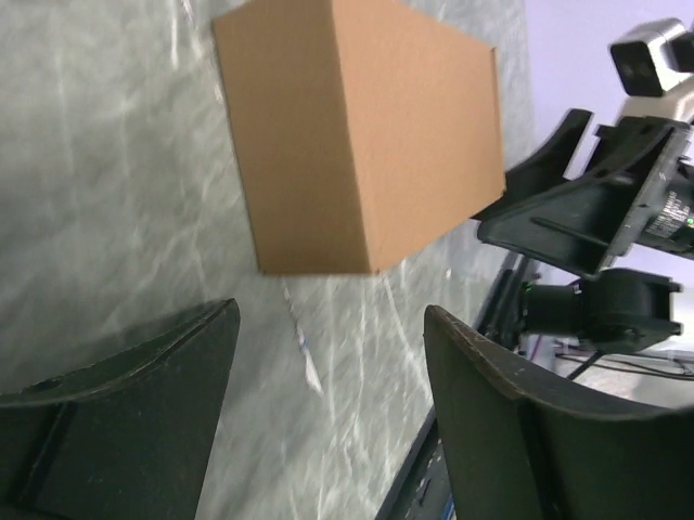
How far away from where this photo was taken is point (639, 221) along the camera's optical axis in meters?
0.261

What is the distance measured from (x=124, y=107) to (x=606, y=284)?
18.98 inches

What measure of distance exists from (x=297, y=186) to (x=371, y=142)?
0.029 meters

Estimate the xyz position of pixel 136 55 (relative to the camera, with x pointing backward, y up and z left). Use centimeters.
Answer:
(-12.4, 6.1, 6.2)

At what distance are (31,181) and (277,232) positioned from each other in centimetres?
7.6

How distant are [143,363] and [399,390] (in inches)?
8.05

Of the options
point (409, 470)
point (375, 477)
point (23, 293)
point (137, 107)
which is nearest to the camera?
point (23, 293)

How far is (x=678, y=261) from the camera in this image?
0.668 meters

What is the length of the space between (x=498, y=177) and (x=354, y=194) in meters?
0.154

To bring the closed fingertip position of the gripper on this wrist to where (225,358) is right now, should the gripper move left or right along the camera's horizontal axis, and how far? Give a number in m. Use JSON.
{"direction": "left", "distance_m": 0.033}

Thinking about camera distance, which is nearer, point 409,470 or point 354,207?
point 354,207

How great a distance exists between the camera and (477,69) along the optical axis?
21.7 centimetres

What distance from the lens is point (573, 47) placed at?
0.597m

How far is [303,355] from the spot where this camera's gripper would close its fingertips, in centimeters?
4.9

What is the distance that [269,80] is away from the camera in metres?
0.139

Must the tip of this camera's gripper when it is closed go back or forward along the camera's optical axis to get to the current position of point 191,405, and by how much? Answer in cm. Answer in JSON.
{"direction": "back", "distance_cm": 4.2}

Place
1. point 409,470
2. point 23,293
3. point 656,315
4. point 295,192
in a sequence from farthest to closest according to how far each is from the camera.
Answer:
point 656,315
point 409,470
point 295,192
point 23,293

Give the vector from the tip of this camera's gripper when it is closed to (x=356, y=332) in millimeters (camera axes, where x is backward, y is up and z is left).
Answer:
(-77, -19, -12)

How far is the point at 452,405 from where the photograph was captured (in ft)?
0.359

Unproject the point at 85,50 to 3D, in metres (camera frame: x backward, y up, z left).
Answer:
(-0.112, 0.057, 0.070)

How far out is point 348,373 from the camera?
22.1 cm

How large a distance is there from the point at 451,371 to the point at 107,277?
0.098 m

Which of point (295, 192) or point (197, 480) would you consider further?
point (295, 192)

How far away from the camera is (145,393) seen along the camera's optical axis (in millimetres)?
84

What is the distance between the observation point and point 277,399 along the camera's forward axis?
0.176 m

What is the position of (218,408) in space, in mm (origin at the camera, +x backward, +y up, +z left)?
(-130, -45, 39)
